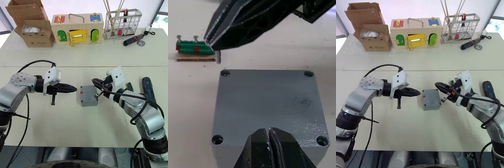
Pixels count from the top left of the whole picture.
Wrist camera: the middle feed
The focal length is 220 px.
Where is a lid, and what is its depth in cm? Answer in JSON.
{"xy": [268, 104], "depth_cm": 15.1}
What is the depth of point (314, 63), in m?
0.267
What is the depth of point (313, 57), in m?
0.274
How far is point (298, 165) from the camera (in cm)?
6.8
